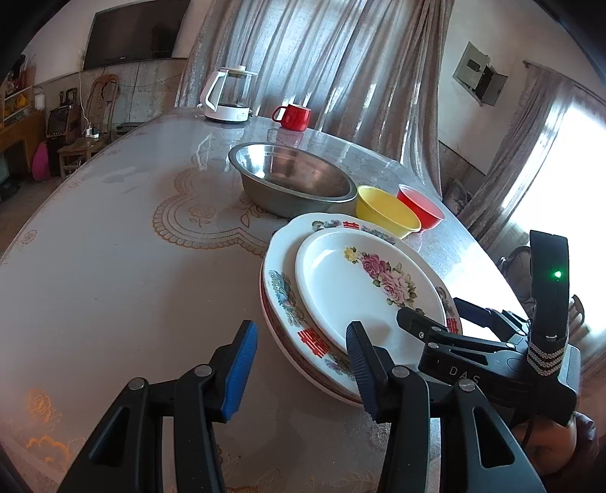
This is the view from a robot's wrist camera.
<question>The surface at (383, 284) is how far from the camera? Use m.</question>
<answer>About 0.225 meters.</answer>
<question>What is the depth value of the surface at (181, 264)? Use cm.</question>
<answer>I'd say 18.4 centimeters.</answer>
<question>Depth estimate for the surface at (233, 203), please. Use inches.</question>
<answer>10.7 inches, roughly.</answer>
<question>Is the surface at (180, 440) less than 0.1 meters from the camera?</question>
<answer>Yes</answer>
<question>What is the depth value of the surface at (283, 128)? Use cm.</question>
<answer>Roughly 66.2 centimeters.</answer>
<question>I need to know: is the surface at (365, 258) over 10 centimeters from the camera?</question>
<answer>Yes</answer>
